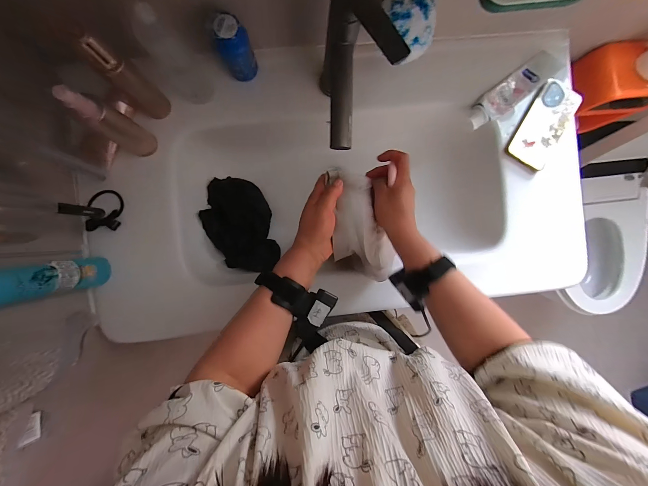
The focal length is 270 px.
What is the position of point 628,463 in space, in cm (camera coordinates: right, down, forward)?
(18.2, 13.2, 16.4)

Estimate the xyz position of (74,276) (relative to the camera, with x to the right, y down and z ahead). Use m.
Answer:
(-0.362, 0.049, 0.397)

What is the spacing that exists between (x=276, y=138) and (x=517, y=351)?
0.534m

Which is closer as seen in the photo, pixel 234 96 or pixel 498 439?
pixel 498 439

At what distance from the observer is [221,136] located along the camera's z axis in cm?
53.6

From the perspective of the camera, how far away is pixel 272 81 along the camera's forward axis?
506 millimetres

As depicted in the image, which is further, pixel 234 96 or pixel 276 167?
pixel 276 167

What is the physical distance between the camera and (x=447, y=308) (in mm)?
338

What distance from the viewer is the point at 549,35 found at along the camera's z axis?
0.492 metres

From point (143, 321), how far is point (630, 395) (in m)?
2.398

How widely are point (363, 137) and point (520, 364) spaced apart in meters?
0.464

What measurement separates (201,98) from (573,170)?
0.698 m

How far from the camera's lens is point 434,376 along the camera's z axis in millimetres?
262

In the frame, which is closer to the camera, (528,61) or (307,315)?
(307,315)

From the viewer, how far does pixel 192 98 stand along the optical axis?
474 mm

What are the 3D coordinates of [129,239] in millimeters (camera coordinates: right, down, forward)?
(-353, -6, 498)

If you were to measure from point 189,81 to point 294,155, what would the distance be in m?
0.228

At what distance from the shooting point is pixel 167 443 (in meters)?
0.208

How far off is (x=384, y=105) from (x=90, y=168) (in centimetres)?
51.5

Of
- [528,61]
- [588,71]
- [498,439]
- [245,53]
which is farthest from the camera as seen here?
[588,71]

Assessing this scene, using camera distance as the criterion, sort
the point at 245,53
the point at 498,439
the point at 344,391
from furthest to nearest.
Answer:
the point at 245,53 → the point at 344,391 → the point at 498,439

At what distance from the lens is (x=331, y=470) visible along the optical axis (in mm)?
187

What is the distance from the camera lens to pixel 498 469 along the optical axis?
179mm
